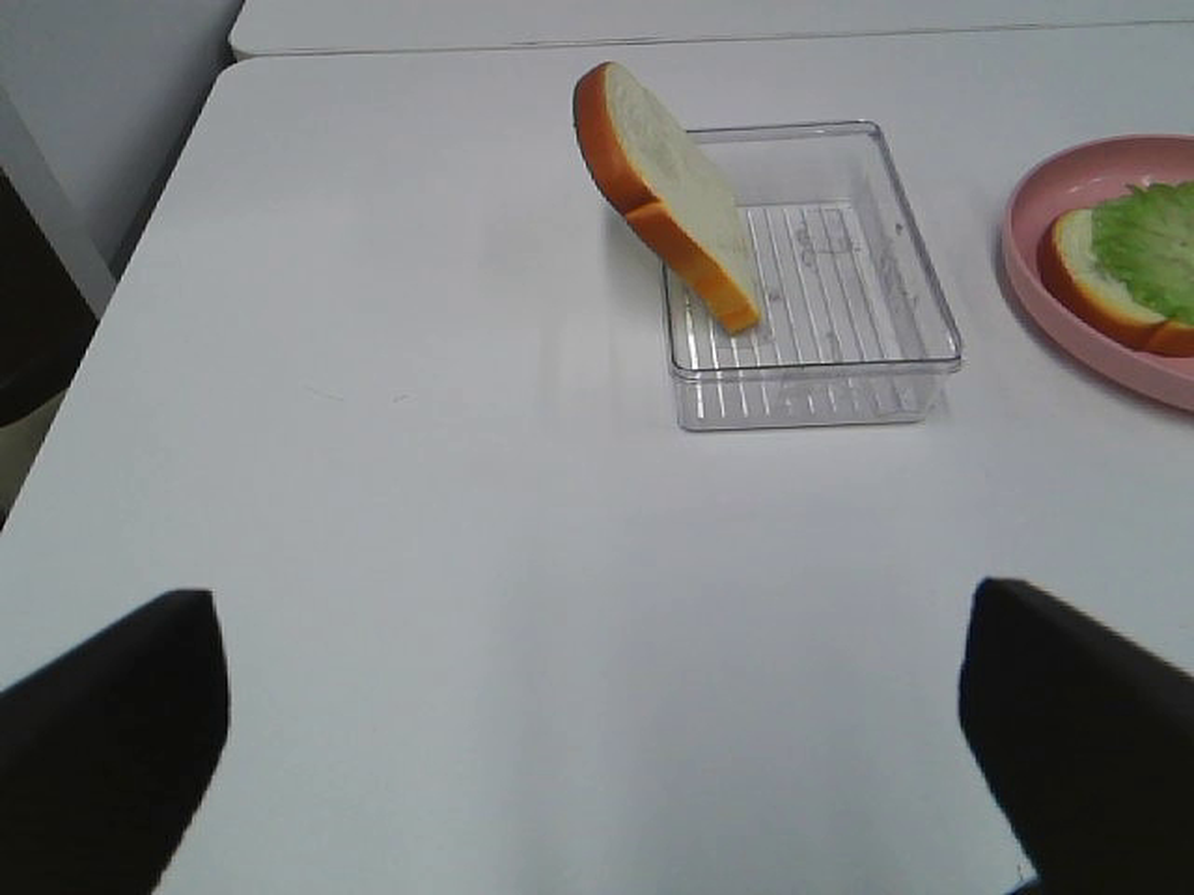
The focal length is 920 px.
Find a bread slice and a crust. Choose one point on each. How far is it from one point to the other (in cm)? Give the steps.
Bread slice: at (644, 163), depth ~ 43.4 cm
Crust: at (735, 308), depth ~ 47.7 cm
Gap in the image plane ~ 8.1 cm
Depth gap = 47.7 - 43.4 = 4.3 cm
Straight-line distance = sqrt(gap in the image plane**2 + depth gap**2) = sqrt(8.1**2 + 4.3**2) = 9.2 cm
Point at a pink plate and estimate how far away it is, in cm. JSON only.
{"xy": [1084, 176], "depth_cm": 54.9}
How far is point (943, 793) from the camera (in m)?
0.340
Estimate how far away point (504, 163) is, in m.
0.605
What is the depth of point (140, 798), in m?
0.100
